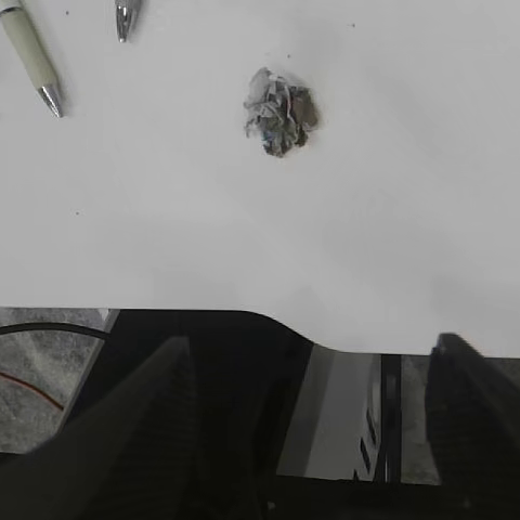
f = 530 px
Operator: The crumpled paper ball at <280, 114>: how wide (cm)? Digits only.
Robot: 3.6
Operator: Tell me the distance from the camera to the crumpled paper ball at <280, 114>. Report lengths in cm. Digits only.
Robot: 24.6
